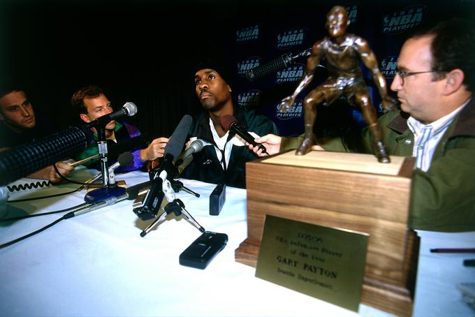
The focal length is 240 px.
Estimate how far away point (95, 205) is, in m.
0.955
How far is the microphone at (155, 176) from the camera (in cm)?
71.2
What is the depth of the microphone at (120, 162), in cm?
109.2
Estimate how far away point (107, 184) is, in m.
1.032
